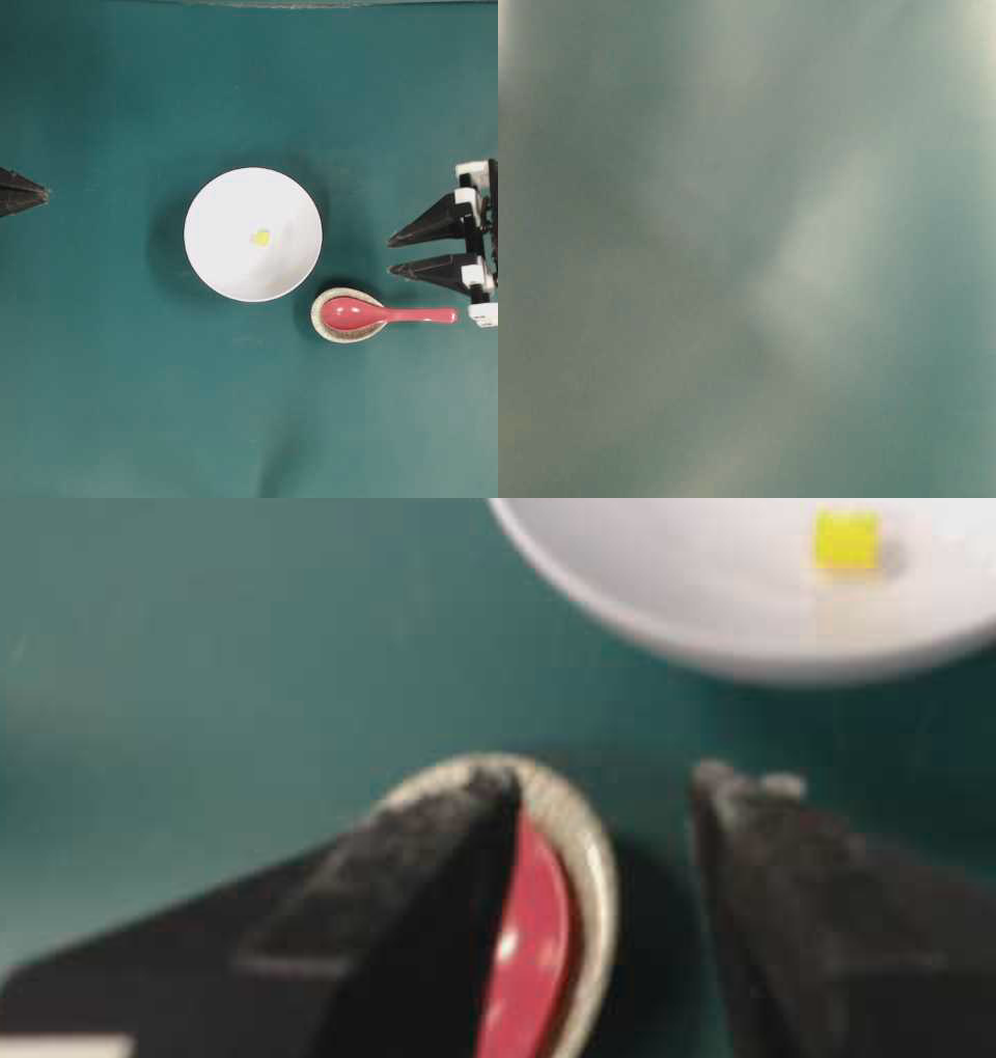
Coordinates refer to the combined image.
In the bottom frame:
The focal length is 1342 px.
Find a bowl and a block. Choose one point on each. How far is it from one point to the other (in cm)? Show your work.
Bowl: at (596, 546), depth: about 32.4 cm
Block: at (846, 538), depth: about 32.8 cm
Offset in the image plane: about 6.1 cm
Depth offset = 32.8 - 32.4 = 0.4 cm
Total distance = sqrt(offset in the image plane^2 + depth offset^2) = sqrt(6.1^2 + 0.4^2) = 6.1 cm
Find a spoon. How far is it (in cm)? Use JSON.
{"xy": [515, 1005], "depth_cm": 28.2}
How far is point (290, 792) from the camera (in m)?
0.347
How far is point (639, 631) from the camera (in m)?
0.271
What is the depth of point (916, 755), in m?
0.325
